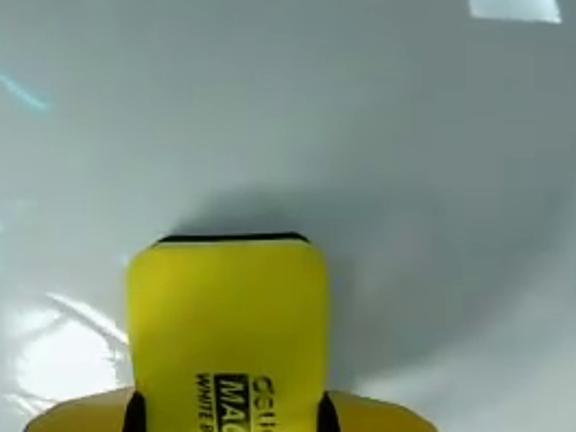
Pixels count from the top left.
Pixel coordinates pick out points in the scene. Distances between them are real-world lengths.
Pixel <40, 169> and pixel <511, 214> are 0.152 m apart.
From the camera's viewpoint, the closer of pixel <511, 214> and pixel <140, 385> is pixel <140, 385>.
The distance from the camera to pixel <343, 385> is 0.137 m.
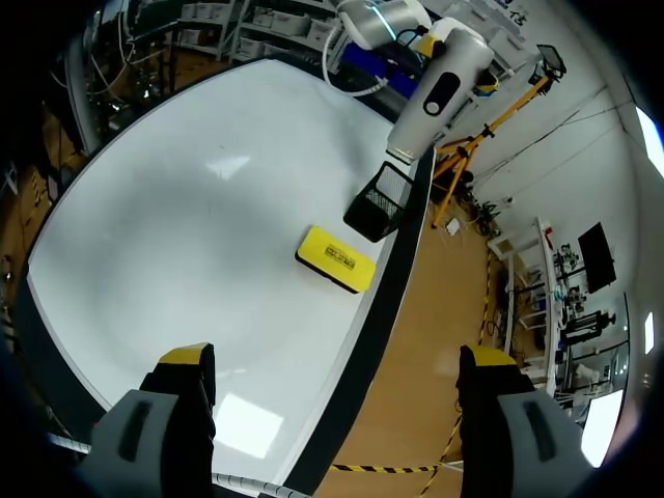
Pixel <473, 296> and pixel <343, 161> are 1.842 m apart.
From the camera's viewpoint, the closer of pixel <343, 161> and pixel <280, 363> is pixel <280, 363>.
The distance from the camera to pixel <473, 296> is 1.673 m.
